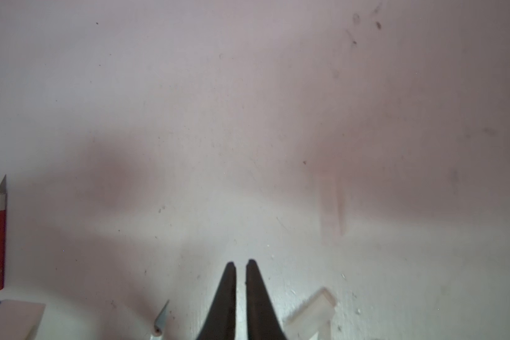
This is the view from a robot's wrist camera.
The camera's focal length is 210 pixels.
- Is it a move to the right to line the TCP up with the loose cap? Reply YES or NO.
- YES.
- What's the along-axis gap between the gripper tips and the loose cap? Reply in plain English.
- Along where the gripper points, the separation between its tips and the loose cap is 20 millimetres.
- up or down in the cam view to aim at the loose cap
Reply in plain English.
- Per the wrist feed, pointing the jaws at the loose cap needs a move down.
